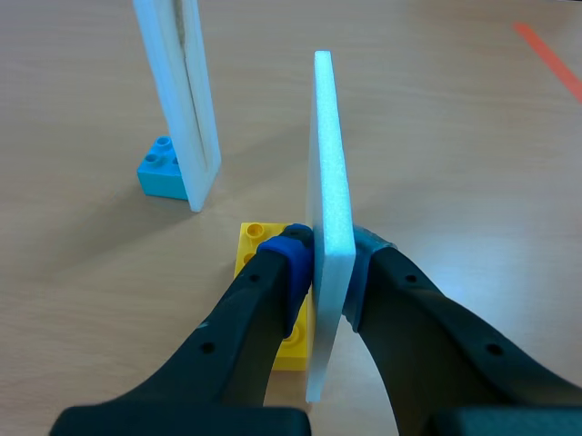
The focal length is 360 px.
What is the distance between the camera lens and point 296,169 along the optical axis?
0.230 m

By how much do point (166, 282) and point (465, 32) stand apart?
410 mm

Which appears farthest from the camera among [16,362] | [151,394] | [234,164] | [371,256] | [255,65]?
[255,65]

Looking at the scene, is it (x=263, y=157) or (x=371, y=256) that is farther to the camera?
(x=263, y=157)

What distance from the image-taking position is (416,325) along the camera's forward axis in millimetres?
78

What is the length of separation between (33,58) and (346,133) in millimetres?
268

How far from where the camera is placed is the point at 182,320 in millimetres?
162

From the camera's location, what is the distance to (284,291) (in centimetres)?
9.9

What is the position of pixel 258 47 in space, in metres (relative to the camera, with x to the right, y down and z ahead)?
(-0.033, -0.166, 0.332)

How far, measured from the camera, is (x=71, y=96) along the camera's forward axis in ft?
0.868

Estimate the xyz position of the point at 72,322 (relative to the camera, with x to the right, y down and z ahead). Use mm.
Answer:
(-99, 43, 157)

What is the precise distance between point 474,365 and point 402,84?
294 millimetres

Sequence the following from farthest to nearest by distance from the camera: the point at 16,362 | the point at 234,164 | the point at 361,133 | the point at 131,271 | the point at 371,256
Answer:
the point at 361,133
the point at 234,164
the point at 131,271
the point at 16,362
the point at 371,256

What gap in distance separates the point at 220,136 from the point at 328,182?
0.177 metres

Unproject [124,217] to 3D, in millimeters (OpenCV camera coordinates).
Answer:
(-94, -4, 196)

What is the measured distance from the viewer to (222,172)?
0.224 m

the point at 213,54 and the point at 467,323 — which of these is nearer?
the point at 467,323

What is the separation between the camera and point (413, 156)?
0.247 metres

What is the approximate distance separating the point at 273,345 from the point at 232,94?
23.1 centimetres

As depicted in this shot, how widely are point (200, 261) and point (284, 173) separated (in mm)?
80

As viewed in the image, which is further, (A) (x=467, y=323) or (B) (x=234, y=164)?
(B) (x=234, y=164)

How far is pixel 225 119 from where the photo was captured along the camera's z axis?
0.849ft

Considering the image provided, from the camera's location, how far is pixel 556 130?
11.05 inches
